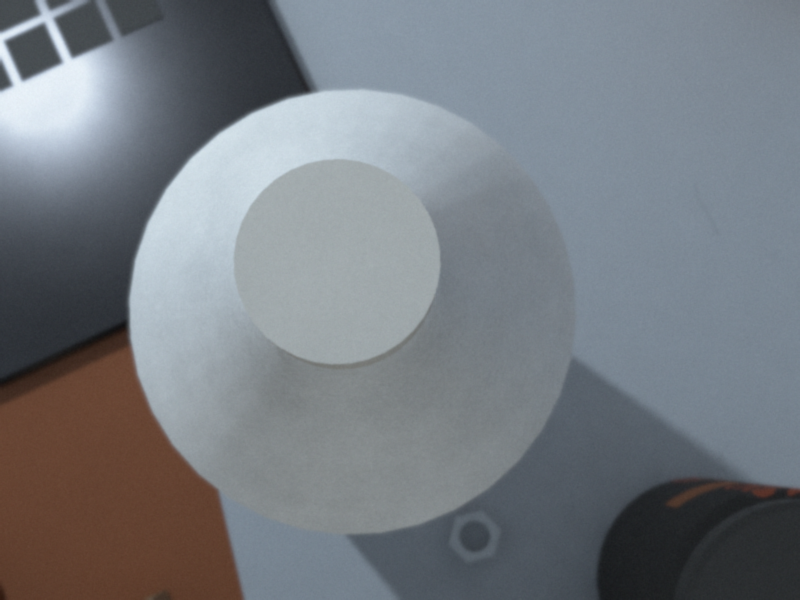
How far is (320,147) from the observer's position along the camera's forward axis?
0.265 metres

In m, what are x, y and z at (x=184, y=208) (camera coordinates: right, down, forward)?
(-0.040, -0.017, 0.283)

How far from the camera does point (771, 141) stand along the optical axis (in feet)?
1.757

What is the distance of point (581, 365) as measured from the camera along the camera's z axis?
20.79 inches

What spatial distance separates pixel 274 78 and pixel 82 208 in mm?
80

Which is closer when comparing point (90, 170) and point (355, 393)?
point (355, 393)

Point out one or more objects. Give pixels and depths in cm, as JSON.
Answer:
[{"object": "bottle", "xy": [352, 311], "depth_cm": 21.7}]

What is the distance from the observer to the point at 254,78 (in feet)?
1.722

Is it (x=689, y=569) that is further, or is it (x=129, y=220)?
(x=129, y=220)

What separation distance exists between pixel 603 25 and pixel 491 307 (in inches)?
11.86

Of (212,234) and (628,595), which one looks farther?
(628,595)

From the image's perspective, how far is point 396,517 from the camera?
11.33 inches

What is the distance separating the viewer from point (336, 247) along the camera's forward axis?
0.716 ft

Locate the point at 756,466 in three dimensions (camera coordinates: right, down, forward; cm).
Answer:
(12.4, 5.8, 52.5)

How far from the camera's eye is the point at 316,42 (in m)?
0.539

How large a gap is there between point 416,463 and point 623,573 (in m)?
0.205

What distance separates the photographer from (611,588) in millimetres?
479

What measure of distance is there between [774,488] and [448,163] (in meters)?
0.172
